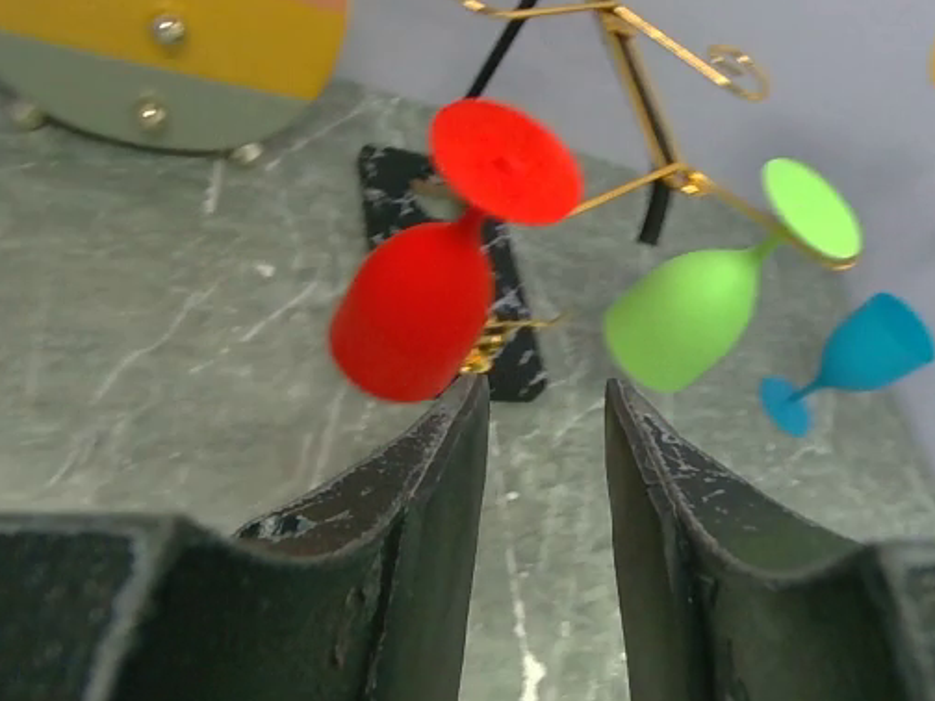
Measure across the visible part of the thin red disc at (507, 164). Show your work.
Actual span ≈ 7.3 cm
Endpoints: (433, 122), (576, 204)
Span in pixels = √((576 - 433)² + (204 - 122)²) = 165 px
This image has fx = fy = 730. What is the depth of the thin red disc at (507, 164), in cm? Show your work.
Depth = focal length × actual span / span in pixels = 730 × 7.3 / 165 = 32.3 cm
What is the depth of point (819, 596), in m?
0.036
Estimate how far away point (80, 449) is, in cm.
42.5
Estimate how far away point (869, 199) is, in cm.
105.5
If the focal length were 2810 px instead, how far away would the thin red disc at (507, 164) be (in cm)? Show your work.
Depth = focal length × actual span / span in pixels = 2810 × 7.3 / 165 = 124.3 cm
